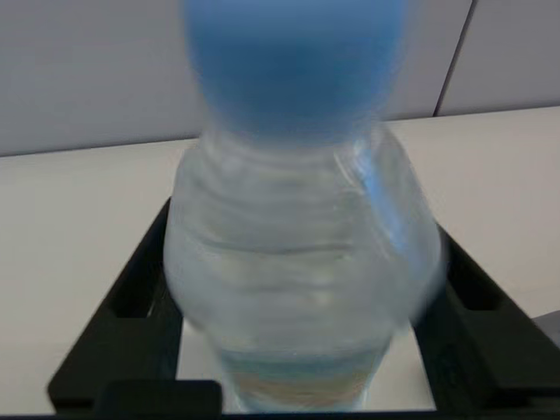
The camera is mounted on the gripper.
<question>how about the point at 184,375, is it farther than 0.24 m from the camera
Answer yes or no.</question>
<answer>No.</answer>
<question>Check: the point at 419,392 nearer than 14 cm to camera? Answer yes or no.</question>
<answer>No.</answer>
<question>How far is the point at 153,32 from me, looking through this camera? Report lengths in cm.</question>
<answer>24.0 cm.</answer>
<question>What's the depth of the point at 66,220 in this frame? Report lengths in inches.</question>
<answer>9.9 in.</answer>
